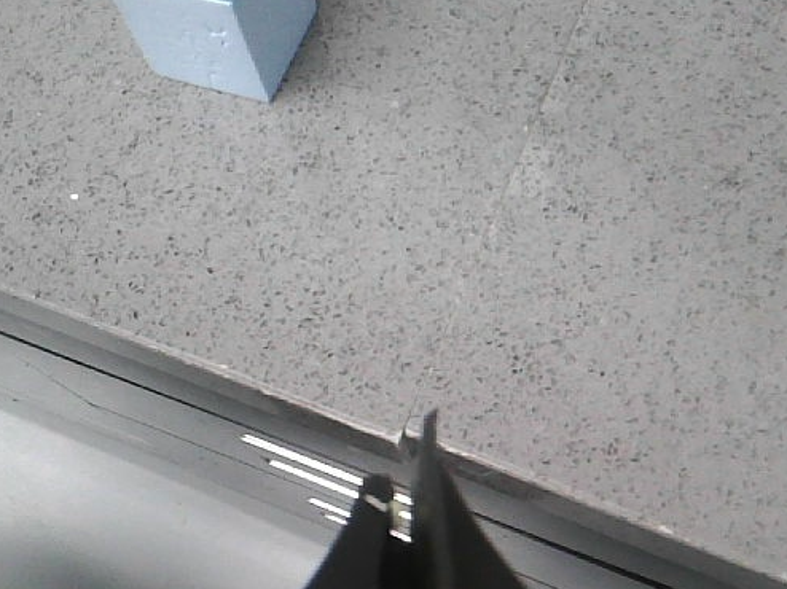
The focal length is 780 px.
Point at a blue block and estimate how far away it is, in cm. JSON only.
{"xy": [219, 23], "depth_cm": 31.8}
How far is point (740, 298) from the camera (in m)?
0.300
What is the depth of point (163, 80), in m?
0.370
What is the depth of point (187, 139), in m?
0.355
